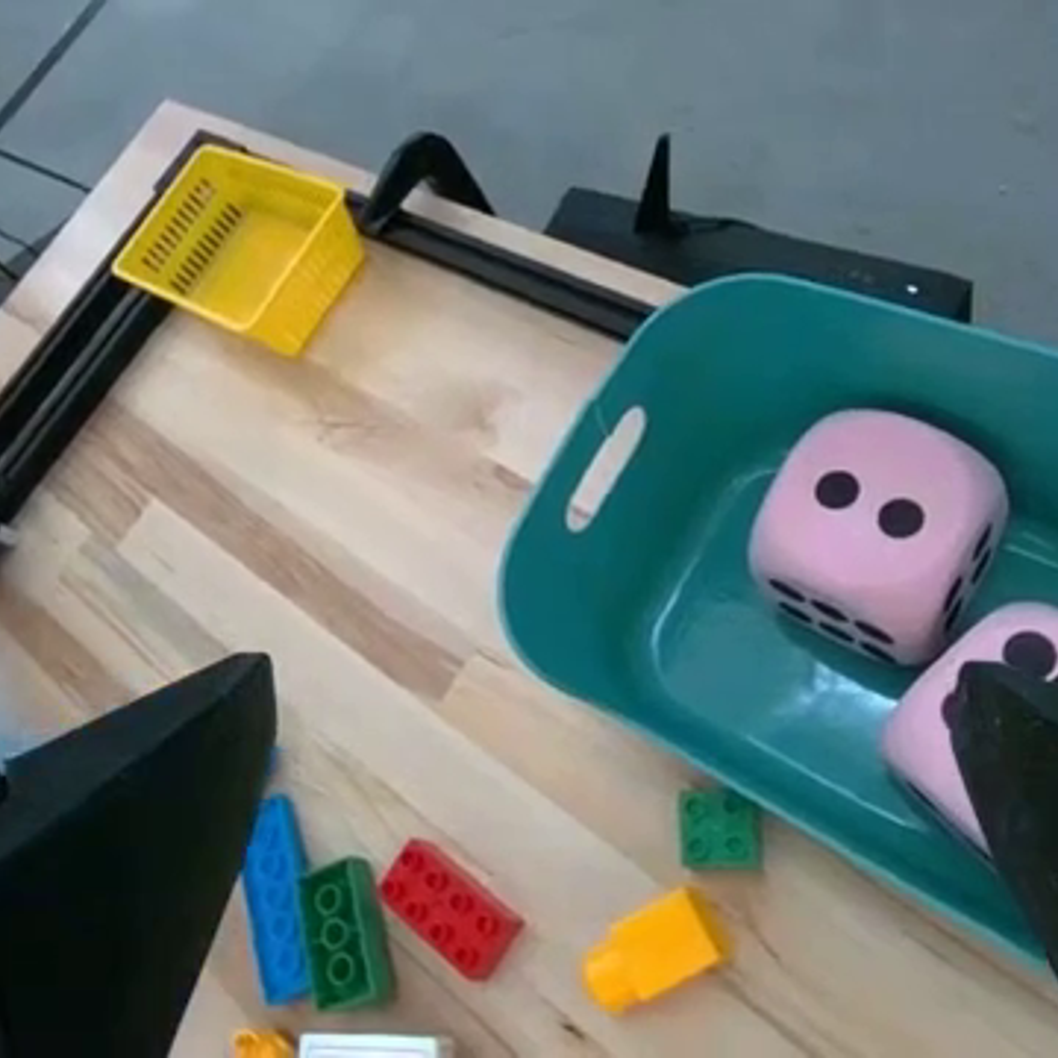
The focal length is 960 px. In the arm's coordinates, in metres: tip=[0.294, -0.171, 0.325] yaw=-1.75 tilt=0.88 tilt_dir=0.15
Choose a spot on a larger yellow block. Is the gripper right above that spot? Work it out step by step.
Larger yellow block: pixel (662, 944)
Where the gripper would land: (855, 917)
Offset right in the picture ~ -0.075 m
Offset up in the picture ~ -0.011 m
Picture right, in the arm's axes = (cos(yaw), sin(yaw)) = (cos(-1.75), sin(-1.75)) = (-0.178, -0.984)
Picture up, in the arm's axes = (-sin(yaw), cos(yaw)) = (0.984, -0.178)
Move = offset right * picture right + offset up * picture up = -0.075 * (-0.178, -0.984) + (-0.011) * (0.984, -0.178) = (0.003, 0.076) m
New position = tip + move = (0.294, -0.171) + (0.003, 0.076) = (0.297, -0.095) m
Length of the move = sqrt(0.003**2 + 0.076**2) = 0.076 m
Lined up (within 0.02 m)? 0.076 >= 0.02, so no
